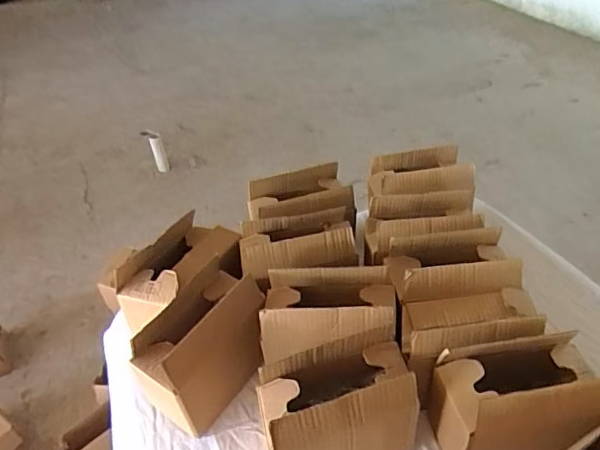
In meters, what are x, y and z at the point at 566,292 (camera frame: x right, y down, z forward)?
(0.453, 0.116, 0.804)

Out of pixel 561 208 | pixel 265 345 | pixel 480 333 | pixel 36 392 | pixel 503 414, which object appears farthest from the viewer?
pixel 561 208

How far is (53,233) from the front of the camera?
7.214 feet

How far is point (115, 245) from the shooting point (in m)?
2.074

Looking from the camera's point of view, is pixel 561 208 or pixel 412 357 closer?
pixel 412 357

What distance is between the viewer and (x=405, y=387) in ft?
1.812

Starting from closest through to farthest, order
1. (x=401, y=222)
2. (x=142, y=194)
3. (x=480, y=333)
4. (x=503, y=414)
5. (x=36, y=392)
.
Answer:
(x=503, y=414) < (x=480, y=333) < (x=401, y=222) < (x=36, y=392) < (x=142, y=194)

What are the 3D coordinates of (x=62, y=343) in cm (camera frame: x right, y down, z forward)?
(-78.6, 39.9, 171.6)

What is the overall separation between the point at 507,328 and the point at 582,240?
162.3 centimetres

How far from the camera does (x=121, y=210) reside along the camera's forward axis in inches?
88.90

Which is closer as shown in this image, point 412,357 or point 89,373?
point 412,357

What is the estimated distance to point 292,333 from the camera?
65.7 cm

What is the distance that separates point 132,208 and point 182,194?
8.70 inches

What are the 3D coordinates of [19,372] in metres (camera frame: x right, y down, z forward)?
(-0.895, 0.476, 1.659)

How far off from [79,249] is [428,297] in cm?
178.1

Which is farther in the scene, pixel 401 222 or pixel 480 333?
pixel 401 222

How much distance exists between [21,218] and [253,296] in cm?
194.6

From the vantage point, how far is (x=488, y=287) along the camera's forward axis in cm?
68.1

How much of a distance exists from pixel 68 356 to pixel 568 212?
2.008 metres

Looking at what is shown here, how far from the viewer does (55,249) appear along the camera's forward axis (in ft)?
6.961

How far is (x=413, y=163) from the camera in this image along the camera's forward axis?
36.47 inches

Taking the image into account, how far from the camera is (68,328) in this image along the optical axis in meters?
1.748

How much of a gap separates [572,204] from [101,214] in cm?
208.1
